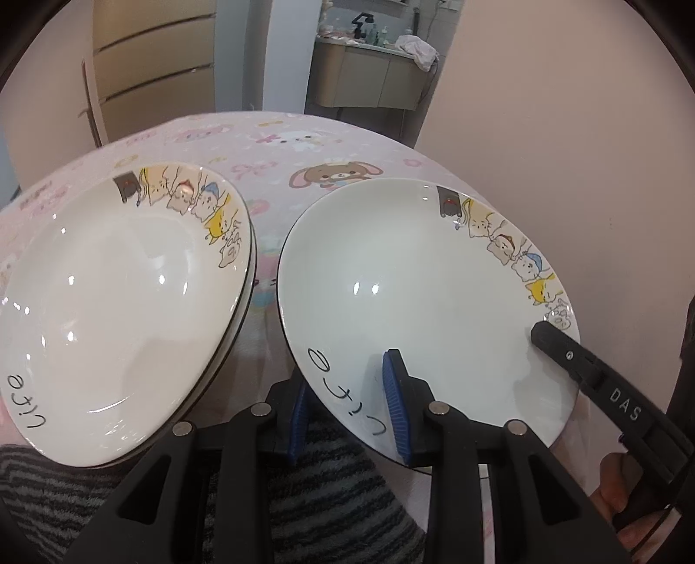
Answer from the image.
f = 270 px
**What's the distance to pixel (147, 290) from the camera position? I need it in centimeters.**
12.7

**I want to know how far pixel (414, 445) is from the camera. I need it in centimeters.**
6.4

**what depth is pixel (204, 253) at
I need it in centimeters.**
13.8

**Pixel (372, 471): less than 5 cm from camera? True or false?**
False.

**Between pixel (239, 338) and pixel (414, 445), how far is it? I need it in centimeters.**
10.4

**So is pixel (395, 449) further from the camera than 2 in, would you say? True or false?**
True.

